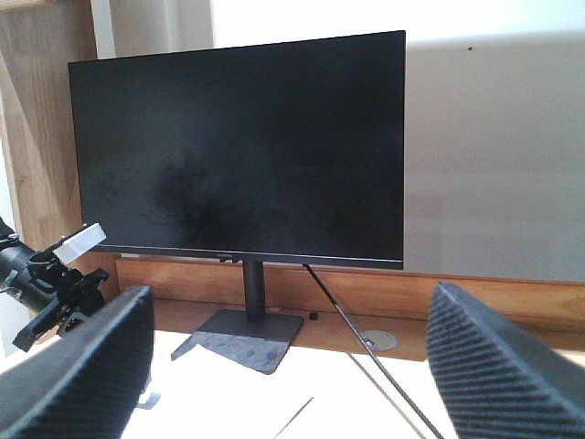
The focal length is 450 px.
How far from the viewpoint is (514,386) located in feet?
0.266

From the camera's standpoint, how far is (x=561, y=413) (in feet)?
0.221

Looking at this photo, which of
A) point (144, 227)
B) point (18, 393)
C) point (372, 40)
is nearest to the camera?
point (18, 393)

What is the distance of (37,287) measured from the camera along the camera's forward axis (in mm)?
518

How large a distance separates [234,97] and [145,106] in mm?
154

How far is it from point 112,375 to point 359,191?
0.559 metres

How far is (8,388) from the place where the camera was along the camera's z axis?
69 mm

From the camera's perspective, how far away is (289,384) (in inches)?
25.11

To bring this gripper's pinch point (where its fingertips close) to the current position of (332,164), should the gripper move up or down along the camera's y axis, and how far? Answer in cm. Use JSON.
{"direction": "up", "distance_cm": 8.3}

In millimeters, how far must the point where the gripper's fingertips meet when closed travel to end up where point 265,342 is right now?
663

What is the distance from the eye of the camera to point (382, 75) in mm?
608

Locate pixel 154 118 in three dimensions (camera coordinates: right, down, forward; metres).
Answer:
(-0.221, -0.132, 0.713)

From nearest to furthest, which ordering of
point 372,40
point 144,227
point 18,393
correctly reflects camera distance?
point 18,393
point 372,40
point 144,227

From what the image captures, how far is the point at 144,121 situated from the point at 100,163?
0.115 meters

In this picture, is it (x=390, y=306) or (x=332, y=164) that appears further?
(x=390, y=306)

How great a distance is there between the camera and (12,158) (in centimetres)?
72.1

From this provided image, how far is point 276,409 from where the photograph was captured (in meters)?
0.583

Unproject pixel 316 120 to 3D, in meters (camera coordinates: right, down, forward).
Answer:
(0.032, -0.116, 0.639)

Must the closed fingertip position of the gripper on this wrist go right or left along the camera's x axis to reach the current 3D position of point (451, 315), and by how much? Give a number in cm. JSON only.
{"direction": "right", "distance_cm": 3.7}

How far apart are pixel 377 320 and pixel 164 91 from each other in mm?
549

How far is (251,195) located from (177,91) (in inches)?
7.80

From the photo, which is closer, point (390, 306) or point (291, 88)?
point (291, 88)

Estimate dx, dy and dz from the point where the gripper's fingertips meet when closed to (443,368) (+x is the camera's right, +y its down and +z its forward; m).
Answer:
(0.037, 0.011, -0.010)

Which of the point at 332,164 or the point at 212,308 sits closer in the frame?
the point at 332,164

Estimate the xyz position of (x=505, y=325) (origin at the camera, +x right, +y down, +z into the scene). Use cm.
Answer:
(4.4, 2.6, 9.4)

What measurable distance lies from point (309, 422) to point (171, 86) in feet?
1.709

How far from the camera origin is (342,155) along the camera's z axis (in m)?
0.635
